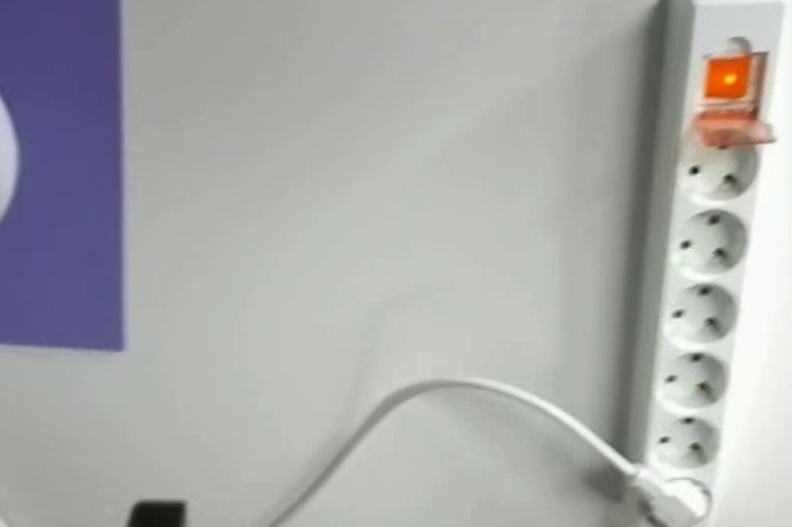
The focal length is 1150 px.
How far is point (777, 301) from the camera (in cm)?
67.7
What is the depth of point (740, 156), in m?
0.598
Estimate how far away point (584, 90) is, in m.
0.616
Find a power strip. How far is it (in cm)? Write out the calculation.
Pixel: (725, 24)
Edges: (645, 256), (747, 266)
Size in the image = √((747 − 645)² + (266 − 256)²) = 102 px
Actual size ≈ 5.3 cm
Distance = focal length × actual size / size in the image = 1150 × 5.3 / 102 = 59.8 cm
